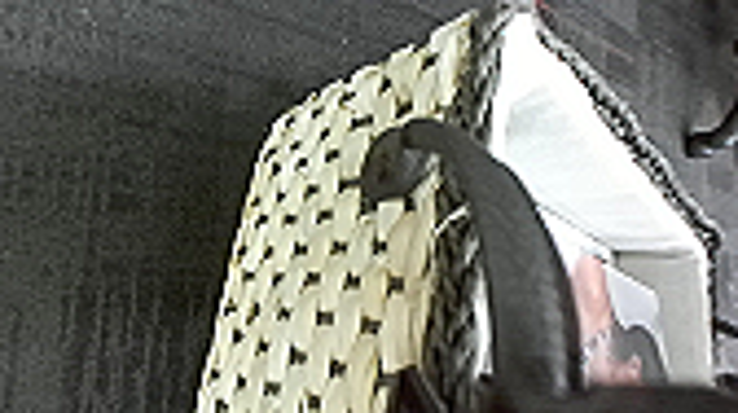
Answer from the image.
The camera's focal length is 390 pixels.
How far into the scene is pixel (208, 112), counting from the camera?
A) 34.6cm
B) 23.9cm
A

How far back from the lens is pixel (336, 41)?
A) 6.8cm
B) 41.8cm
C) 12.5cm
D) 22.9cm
B

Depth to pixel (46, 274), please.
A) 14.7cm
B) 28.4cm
B

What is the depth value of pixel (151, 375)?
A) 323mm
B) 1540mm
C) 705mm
A

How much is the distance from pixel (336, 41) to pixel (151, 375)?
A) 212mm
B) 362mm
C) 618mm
B

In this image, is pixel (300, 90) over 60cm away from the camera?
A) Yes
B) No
B

